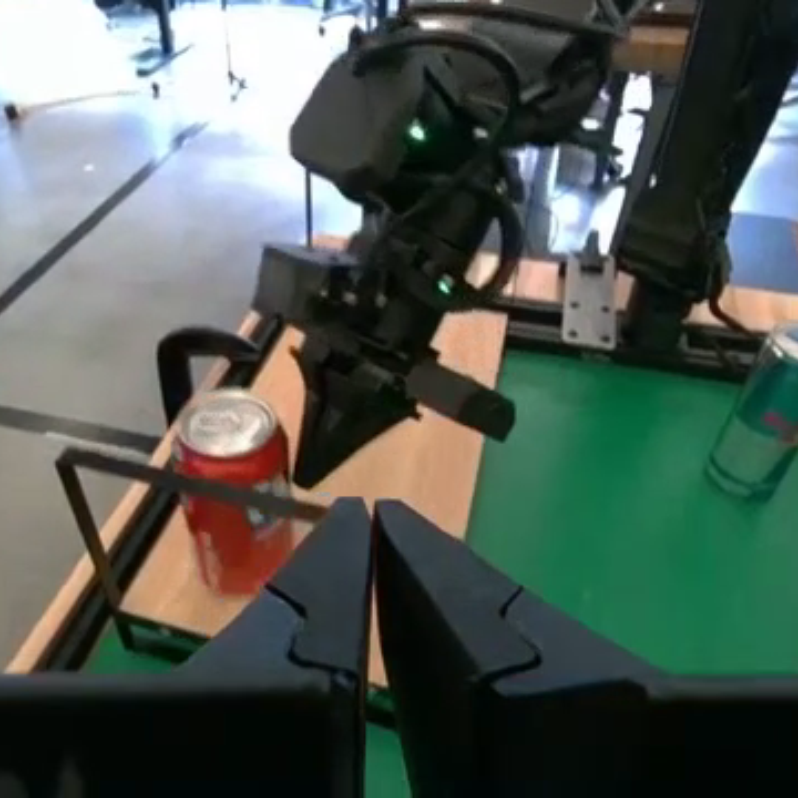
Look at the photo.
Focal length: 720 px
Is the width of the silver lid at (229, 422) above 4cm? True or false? True
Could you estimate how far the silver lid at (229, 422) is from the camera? 398mm
